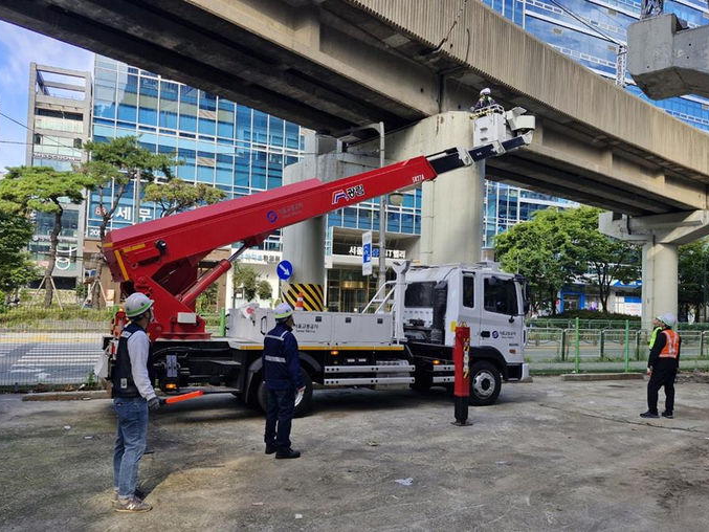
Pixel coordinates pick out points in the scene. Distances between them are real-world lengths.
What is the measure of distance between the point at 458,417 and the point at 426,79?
1012cm

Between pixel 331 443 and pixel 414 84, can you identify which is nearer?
pixel 331 443

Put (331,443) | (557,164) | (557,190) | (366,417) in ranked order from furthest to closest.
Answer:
(557,190)
(557,164)
(366,417)
(331,443)

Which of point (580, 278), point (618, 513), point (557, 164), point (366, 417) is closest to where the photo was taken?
point (618, 513)

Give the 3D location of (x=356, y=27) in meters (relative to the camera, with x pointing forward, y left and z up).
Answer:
(13.63, -0.05, 5.58)

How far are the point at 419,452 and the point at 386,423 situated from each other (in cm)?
193

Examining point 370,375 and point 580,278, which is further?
point 580,278

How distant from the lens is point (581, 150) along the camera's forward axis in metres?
21.7

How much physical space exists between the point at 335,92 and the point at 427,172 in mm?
5154

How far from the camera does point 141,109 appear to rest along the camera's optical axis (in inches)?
1845

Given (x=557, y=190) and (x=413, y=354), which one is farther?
(x=557, y=190)

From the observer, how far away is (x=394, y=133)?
1733 cm

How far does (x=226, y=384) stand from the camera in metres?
9.13

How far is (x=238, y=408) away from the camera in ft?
33.9

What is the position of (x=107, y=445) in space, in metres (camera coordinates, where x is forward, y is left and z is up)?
(7.46, 3.17, -2.30)

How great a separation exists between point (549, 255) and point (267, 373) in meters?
38.1

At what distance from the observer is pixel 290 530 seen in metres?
4.80

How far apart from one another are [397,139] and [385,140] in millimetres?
570

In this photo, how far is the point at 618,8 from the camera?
252ft

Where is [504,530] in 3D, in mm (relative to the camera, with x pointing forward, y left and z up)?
(4939, -1269, -2241)

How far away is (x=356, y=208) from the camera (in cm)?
4975

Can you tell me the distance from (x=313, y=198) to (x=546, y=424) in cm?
548

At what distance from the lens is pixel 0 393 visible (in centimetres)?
1131
